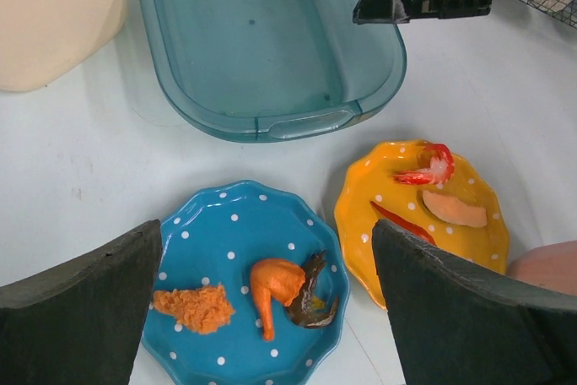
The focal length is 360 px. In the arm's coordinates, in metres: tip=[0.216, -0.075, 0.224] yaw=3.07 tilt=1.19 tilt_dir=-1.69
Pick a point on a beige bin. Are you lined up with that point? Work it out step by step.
Beige bin: at (18, 28)
Where the gripper would land if lowered vertically: (237, 271)
Offset right in the image: about -0.197 m
Offset up in the image: about 0.192 m
Image right, in the arm's axes = (cos(yaw), sin(yaw)) = (cos(3.07), sin(3.07)) = (-0.997, 0.072)
Image up, in the arm's axes = (-sin(yaw), cos(yaw)) = (-0.072, -0.997)
Move = offset right * image right + offset up * image up = -0.197 * (-0.997, 0.072) + 0.192 * (-0.072, -0.997) = (0.183, -0.206) m
Target = tip + move = (0.216, -0.075) + (0.183, -0.206) = (0.399, -0.281) m
Distance to move = sqrt(0.183^2 + (-0.206)^2) = 0.276 m
Lined up (within 0.02 m)? 0.276 >= 0.02, so no
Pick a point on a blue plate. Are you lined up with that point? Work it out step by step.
Blue plate: at (244, 224)
Where the gripper would land if lowered vertically: (237, 271)
Offset right in the image: about 0.006 m
Offset up in the image: about 0.047 m
Image right, in the arm's axes = (cos(yaw), sin(yaw)) = (cos(3.07), sin(3.07)) = (-0.997, 0.072)
Image up, in the arm's axes = (-sin(yaw), cos(yaw)) = (-0.072, -0.997)
Move = offset right * image right + offset up * image up = 0.006 * (-0.997, 0.072) + 0.047 * (-0.072, -0.997) = (-0.009, -0.046) m
Target = tip + move = (0.216, -0.075) + (-0.009, -0.046) = (0.207, -0.121) m
Distance to move = sqrt((-0.009)^2 + (-0.046)^2) = 0.047 m
Lined up (within 0.02 m)? 0.047 >= 0.02, so no
